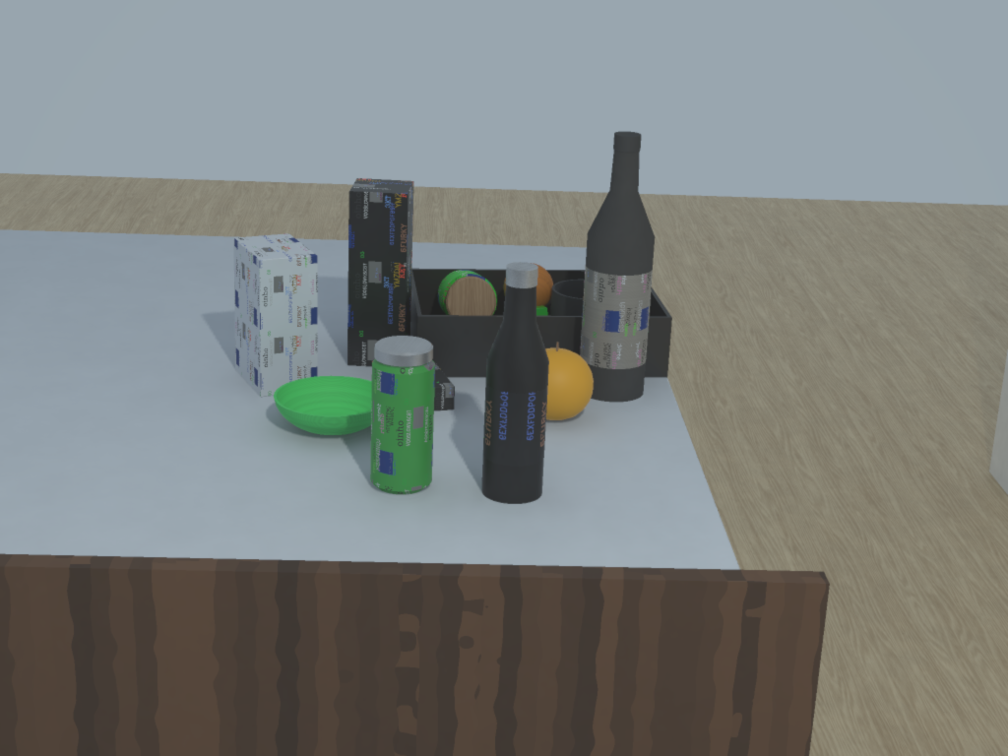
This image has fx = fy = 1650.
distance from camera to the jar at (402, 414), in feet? 5.2
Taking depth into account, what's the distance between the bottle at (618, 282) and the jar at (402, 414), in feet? 1.2
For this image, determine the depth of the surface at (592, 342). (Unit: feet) 6.1
